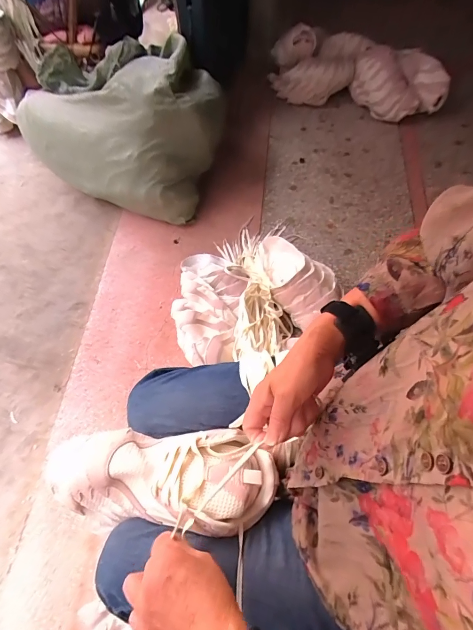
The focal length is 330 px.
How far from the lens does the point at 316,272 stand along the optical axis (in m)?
0.943

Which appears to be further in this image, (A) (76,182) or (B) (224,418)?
(A) (76,182)

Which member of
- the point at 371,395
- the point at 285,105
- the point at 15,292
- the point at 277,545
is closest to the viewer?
the point at 371,395

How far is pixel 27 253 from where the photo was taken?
117.5 cm

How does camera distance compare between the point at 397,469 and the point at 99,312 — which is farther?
the point at 99,312

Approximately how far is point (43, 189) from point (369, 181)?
4.269ft

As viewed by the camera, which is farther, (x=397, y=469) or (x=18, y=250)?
(x=18, y=250)

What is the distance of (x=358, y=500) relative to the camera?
30.7 cm

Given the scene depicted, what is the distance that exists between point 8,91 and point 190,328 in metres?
1.310

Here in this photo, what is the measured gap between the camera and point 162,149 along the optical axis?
101.1 cm

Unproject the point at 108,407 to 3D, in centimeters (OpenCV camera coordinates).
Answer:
(-35.3, 25.6, 90.6)

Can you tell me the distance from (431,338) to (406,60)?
1.729 meters

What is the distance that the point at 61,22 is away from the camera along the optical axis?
3.996ft

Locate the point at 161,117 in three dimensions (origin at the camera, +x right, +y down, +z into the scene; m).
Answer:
(-0.220, -0.576, 0.959)

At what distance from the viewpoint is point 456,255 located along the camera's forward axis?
276mm

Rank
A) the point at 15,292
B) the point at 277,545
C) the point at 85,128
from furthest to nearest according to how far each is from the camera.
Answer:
the point at 15,292 > the point at 85,128 > the point at 277,545

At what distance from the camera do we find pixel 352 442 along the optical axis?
31.4 cm

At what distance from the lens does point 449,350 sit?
0.215 meters

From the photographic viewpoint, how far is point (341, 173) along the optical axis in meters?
1.322

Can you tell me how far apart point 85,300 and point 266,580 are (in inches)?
37.83

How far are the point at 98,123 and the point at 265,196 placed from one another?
0.602m

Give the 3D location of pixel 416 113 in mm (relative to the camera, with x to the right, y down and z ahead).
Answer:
(781, -877, 1429)

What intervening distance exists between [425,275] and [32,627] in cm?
101.9
